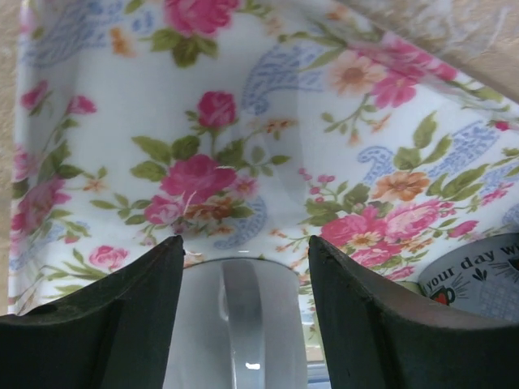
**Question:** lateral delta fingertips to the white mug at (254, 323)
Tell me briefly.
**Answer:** Best guess: 0.005 m right.

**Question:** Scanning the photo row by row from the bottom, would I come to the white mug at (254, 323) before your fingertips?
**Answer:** Yes.

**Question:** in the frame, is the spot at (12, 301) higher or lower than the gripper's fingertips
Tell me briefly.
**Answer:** In the frame, the spot at (12, 301) appears lower than the gripper's fingertips.

